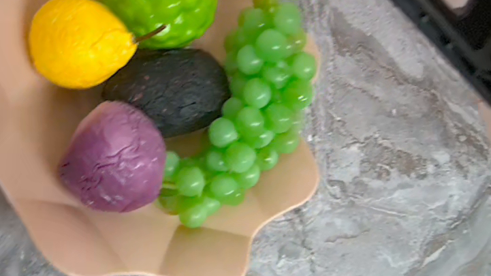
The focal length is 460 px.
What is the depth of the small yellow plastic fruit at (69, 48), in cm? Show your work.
Physical span: about 5.2 cm
Edges: (42, 76), (108, 9)
Span in pixels = sqrt((108 - 42)^2 + (76 - 9)^2) = 94 px
Depth = focal length * physical span / span in pixels = 460 * 5.2 / 94 = 25.4 cm
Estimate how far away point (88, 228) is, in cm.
25.5
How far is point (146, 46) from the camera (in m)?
0.292
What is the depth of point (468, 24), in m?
0.207
